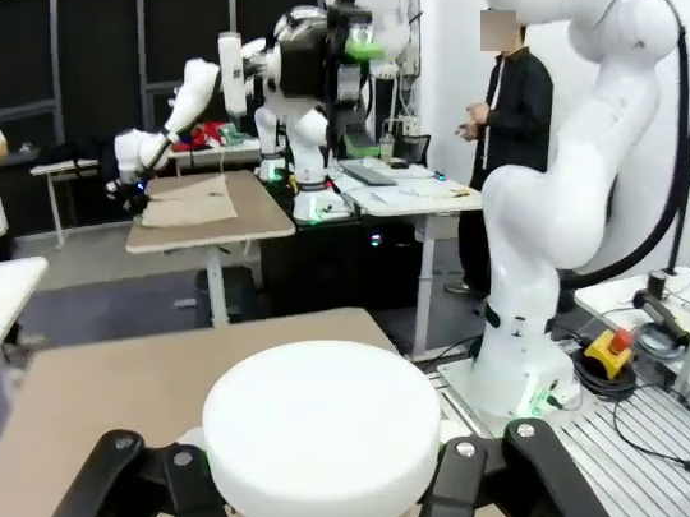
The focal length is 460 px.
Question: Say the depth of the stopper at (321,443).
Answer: 88 mm.

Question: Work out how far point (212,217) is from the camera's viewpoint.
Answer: 1715 mm.

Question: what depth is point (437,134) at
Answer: 4271 mm.

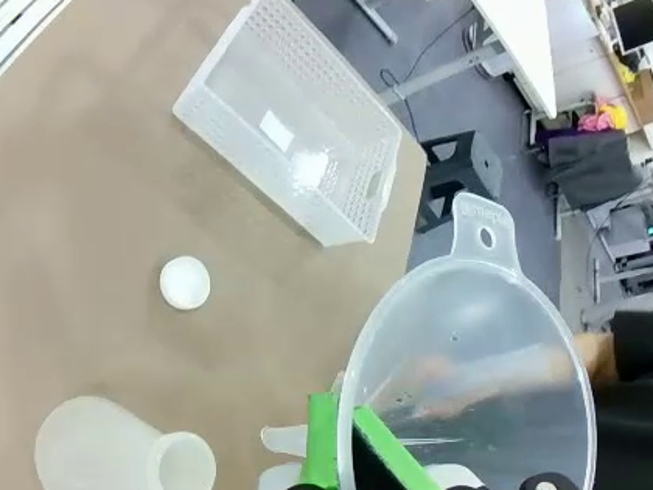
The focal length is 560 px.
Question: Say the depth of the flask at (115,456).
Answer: 341 mm.

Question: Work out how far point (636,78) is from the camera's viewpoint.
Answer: 3835 mm.

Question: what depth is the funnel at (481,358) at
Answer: 171 mm.

